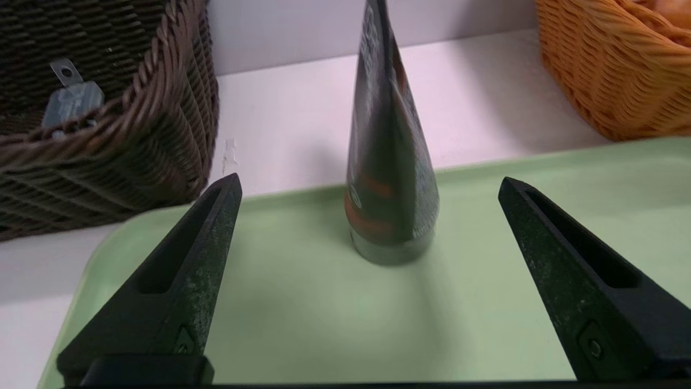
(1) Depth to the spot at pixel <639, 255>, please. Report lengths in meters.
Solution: It's about 0.180 meters away.
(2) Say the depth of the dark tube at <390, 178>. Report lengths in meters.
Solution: Depth: 0.126 meters.
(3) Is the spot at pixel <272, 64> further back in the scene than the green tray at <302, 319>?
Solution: Yes
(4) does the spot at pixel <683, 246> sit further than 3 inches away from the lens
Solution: Yes
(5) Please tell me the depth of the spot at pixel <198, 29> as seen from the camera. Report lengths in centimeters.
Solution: Estimated at 21.8 centimeters.
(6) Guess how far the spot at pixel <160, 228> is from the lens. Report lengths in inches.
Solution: I'd estimate 8.8 inches.
